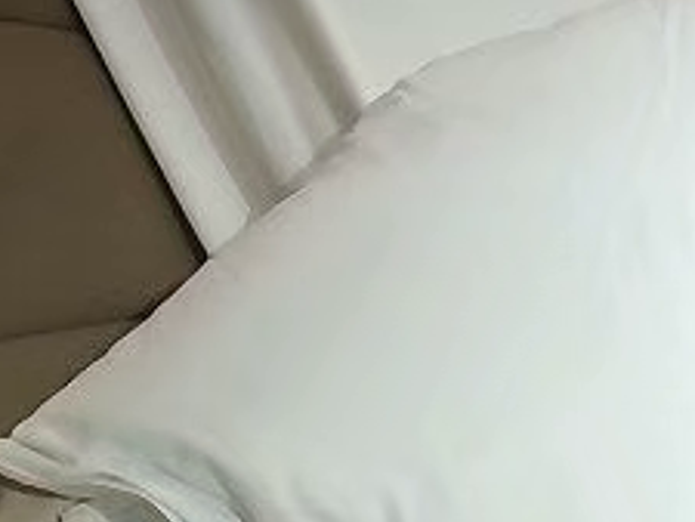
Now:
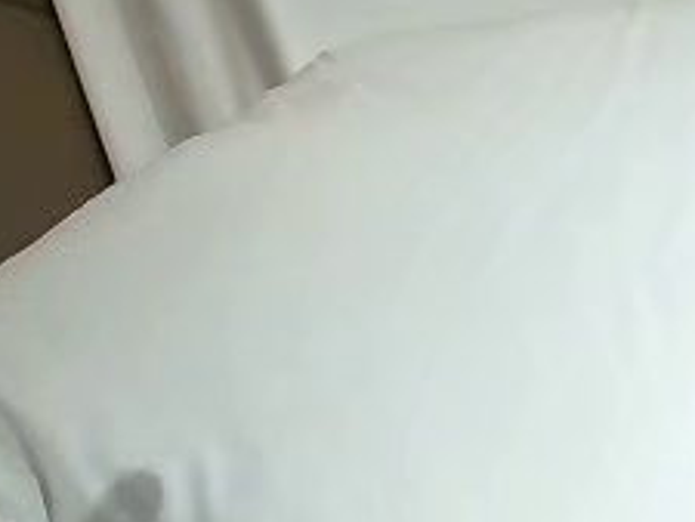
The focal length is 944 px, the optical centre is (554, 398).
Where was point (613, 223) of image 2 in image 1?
[684, 228]
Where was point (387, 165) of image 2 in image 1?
[489, 195]
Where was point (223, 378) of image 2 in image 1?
[392, 416]
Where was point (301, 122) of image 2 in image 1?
[403, 159]
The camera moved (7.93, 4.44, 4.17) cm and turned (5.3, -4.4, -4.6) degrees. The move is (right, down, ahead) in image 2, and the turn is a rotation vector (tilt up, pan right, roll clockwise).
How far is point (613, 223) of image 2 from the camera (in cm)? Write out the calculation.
Match in image 1: (684, 228)
Lens distortion: small
With the camera's turn undone = (684, 228) rotated by (-5.3, 4.4, 4.6) degrees = (767, 329)
Parallax in x = 767 - 613 = 154 px
Pixels from centre = 767 - 554 = 213 px
Depth = (focal length × move right - pixels from centre × move ahead) / parallax = (944 × 7.93 - 213 × 4.17) / 154 = (7485.92 - 888.21) / 154 = 6597.71 / 154 = 42.8 cm
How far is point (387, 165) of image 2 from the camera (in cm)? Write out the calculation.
Match in image 1: (489, 195)
Lens distortion: small
With the camera's turn undone = (489, 195) rotated by (-5.3, 4.4, 4.6) degrees = (575, 283)
Parallax in x = 575 - 387 = 188 px
Pixels from centre = 575 - 554 = 21 px
Depth = (focal length × move right - pixels from centre × move ahead) / parallax = (944 × 7.93 - 21 × 4.17) / 188 = (7485.92 - 87.57) / 188 = 7398.35 / 188 = 39.4 cm
